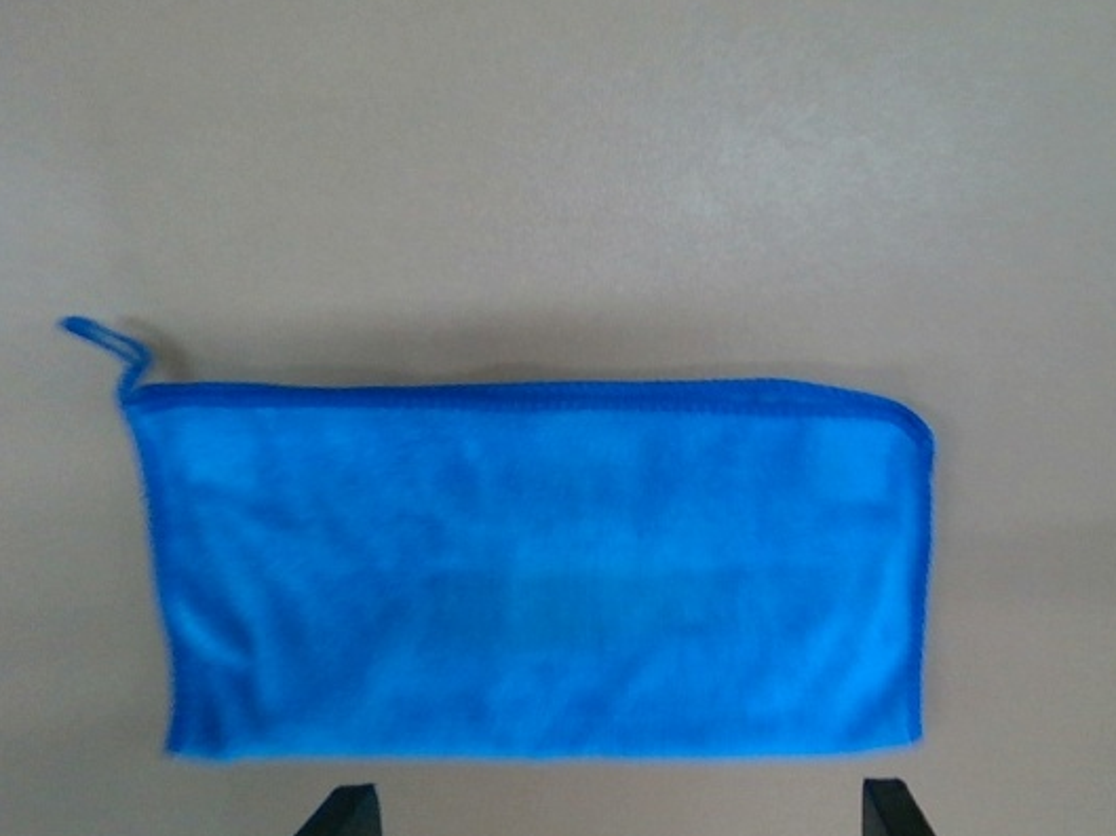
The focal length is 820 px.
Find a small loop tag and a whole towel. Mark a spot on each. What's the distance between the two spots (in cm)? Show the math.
Small loop tag: pixel (100, 336), depth: about 28.0 cm
Whole towel: pixel (534, 564), depth: about 30.7 cm
Difference in the image plane: about 16.7 cm
Depth difference = 30.7 - 28.0 = 2.7 cm
Straight-line distance = sqrt(difference in the image plane^2 + depth difference^2) = sqrt(16.7^2 + 2.7^2) = 16.9 cm
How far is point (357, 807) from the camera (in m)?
0.139
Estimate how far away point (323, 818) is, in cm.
13.5
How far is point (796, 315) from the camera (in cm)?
28.6
